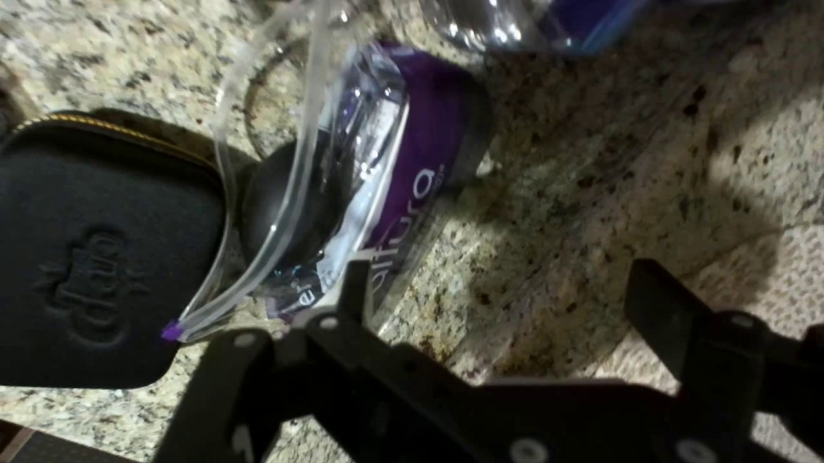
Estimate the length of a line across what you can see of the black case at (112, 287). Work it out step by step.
True size ≈ 13.8 cm
Opposite edges: (112, 124), (112, 387)
Size in pixels = 387 - 124 = 263 px
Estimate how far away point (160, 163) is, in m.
0.230
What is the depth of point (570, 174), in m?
0.323
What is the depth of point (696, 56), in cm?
29.5
